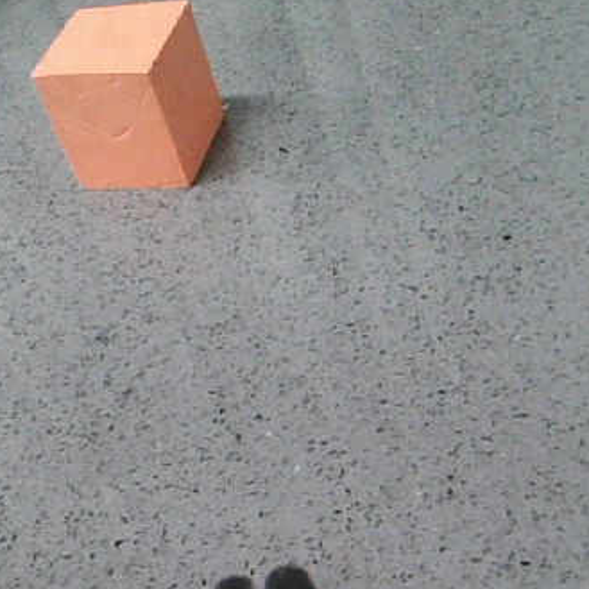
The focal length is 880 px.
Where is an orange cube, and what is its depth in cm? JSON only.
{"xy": [124, 79], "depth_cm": 38.3}
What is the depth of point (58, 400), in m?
0.349
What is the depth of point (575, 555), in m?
0.259
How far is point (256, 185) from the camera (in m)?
0.411
